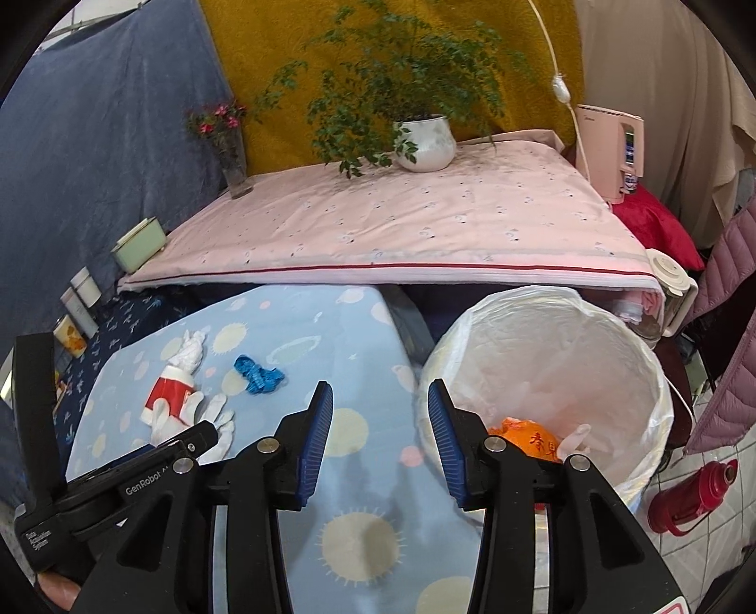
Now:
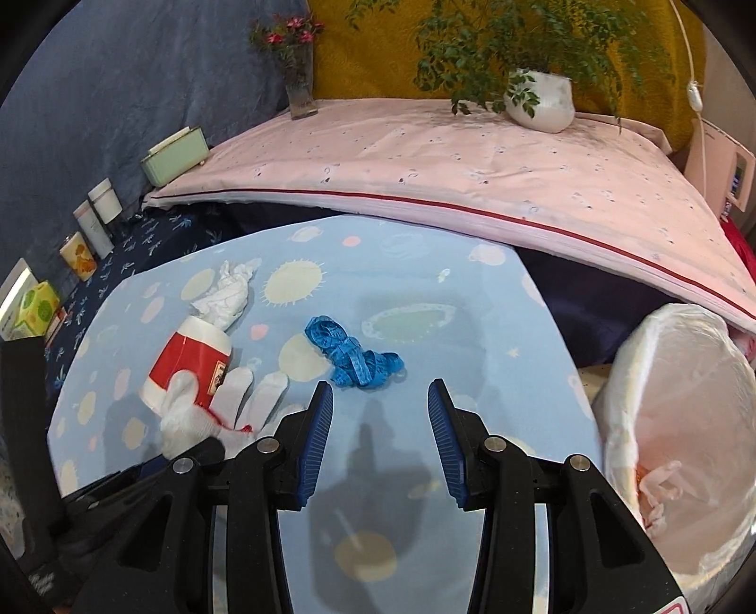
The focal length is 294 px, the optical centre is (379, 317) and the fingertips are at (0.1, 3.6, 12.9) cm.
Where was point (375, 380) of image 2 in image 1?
[266, 385]
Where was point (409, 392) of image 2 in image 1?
[289, 391]
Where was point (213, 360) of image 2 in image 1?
[183, 390]
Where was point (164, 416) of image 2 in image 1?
[154, 428]
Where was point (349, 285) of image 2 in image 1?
[261, 334]
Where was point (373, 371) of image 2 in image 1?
[265, 380]
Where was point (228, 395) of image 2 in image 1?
[193, 410]
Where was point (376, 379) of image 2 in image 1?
[267, 384]
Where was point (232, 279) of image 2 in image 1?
[192, 341]
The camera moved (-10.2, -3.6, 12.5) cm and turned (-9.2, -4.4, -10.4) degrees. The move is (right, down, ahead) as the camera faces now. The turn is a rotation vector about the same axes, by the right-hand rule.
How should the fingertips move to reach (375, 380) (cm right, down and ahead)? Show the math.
In image 1: (266, 385)
Lens distortion: too large to triangulate
Depth by eye ≈ 18.1 cm
Right of the camera = (x − centre x) × depth ÷ focal length = (375 − 379) × 18.1 ÷ 294 = -0.2 cm
Down from the camera = (y − centre y) × depth ÷ focal length = (380 − 317) × 18.1 ÷ 294 = 3.9 cm
Offset = (right, down, depth) − fingertips = (-0.2, 3.9, 18.1) − (0.1, 3.6, 12.9) = (-0.3, 0.3, 5.2) cm
Would the fingertips close on that exact spot? no
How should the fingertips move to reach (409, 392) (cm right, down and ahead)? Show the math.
In image 1: (289, 391)
Lens distortion: too large to triangulate
Depth by eye ≈ 18.8 cm
Right of the camera = (x − centre x) × depth ÷ focal length = (409 − 379) × 18.8 ÷ 294 = 1.9 cm
Down from the camera = (y − centre y) × depth ÷ focal length = (392 − 317) × 18.8 ÷ 294 = 4.8 cm
Offset = (right, down, depth) − fingertips = (1.9, 4.8, 18.8) − (0.1, 3.6, 12.9) = (1.8, 1.2, 5.9) cm
Would the fingertips close on that exact spot? no
